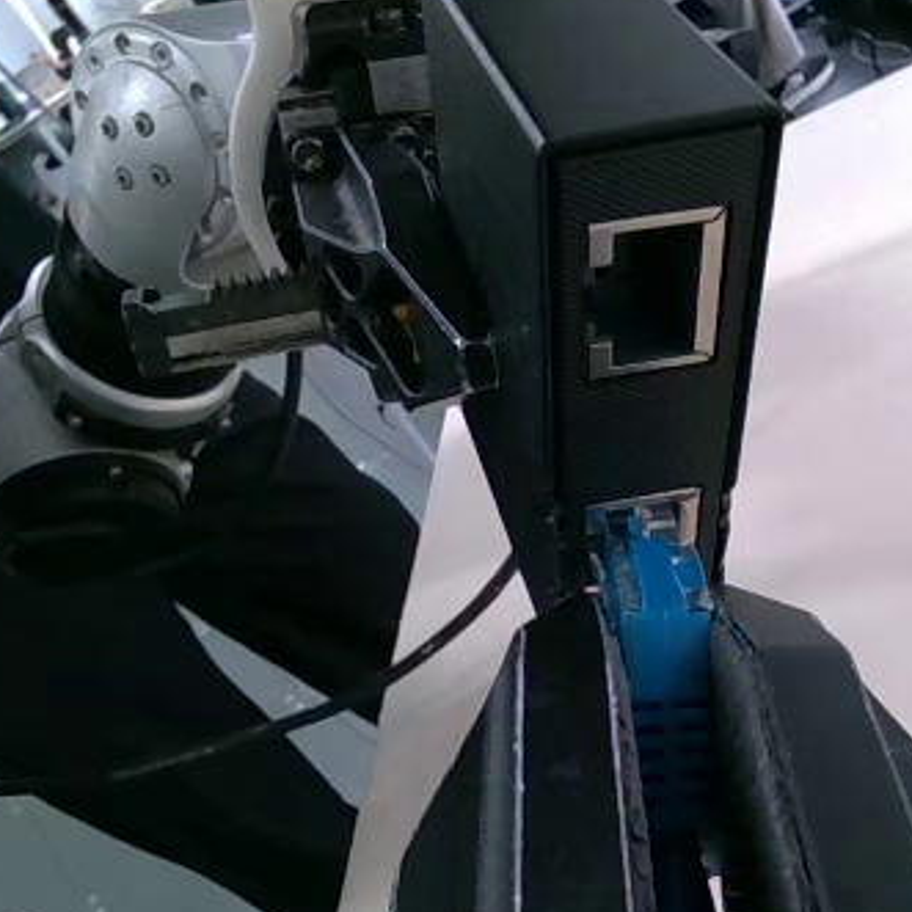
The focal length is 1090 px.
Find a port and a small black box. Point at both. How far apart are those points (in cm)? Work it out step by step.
Port: at (651, 265), depth: about 9.1 cm
Small black box: at (604, 141), depth: about 8.1 cm
Difference in the image plane: about 0.8 cm
Depth difference = 9.1 - 8.1 = 1.0 cm
Distance = sqrt(difference in the image plane^2 + depth difference^2) = sqrt(0.8^2 + 1.0^2) = 1.3 cm
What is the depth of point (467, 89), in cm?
10.1
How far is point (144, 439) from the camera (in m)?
0.323
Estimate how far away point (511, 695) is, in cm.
7.6
